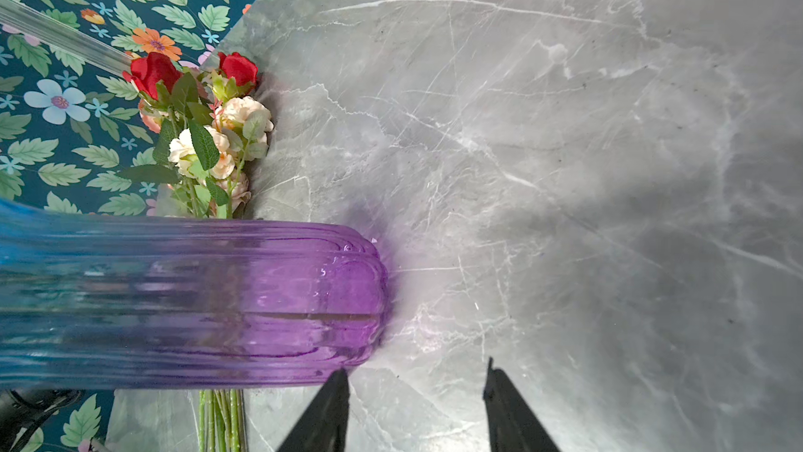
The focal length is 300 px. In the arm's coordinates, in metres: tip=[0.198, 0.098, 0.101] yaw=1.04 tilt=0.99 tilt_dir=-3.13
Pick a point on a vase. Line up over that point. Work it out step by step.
Vase: at (99, 302)
Where the gripper would land: (518, 358)
Gap right in the picture ≈ -0.157 m
Gap up in the picture ≈ 0.027 m
Picture right, in the arm's axes = (cos(yaw), sin(yaw)) = (cos(1.04), sin(1.04)) = (0.506, 0.862)
Picture up, in the arm's axes = (-sin(yaw), cos(yaw)) = (-0.862, 0.506)
Move = gap right · picture right + gap up · picture up = -0.157 · (0.506, 0.862) + 0.027 · (-0.862, 0.506) = (-0.103, -0.122) m
New position = tip + move = (0.198, 0.098) + (-0.103, -0.122) = (0.095, -0.024) m
Length of the move = √((-0.103)² + (-0.122)²) = 0.160 m
Lined up already (within 0.02 m)? 0.160 ≥ 0.02, so no
